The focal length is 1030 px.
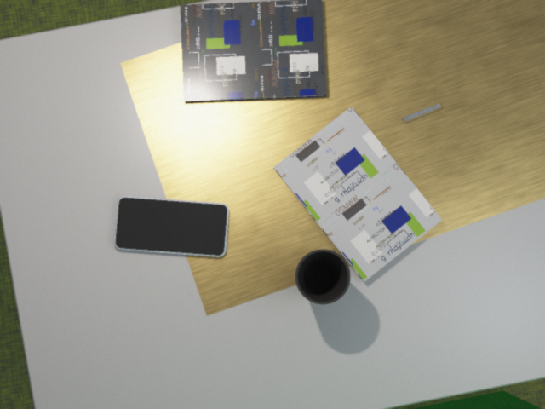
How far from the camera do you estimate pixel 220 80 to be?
134.2 cm

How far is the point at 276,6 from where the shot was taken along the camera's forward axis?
1349 millimetres

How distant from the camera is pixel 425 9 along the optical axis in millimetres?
1363

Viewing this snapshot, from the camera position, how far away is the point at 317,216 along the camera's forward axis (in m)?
1.330

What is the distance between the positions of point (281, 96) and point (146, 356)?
379mm

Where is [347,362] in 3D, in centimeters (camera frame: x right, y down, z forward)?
(9.7, 20.4, 132.9)

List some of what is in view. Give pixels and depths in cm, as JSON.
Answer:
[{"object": "book", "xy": [253, 50], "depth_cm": 134.5}]

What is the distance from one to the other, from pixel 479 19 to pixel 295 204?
347 millimetres

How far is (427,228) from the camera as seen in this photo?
1329mm

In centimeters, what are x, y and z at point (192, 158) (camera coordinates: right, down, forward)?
(-10.5, -6.1, 134.8)

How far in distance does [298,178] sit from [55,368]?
1.306 ft

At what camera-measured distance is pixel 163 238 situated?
4.371 feet

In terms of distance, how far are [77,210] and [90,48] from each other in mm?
216

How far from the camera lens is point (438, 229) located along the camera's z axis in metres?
1.342

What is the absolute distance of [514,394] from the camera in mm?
2262
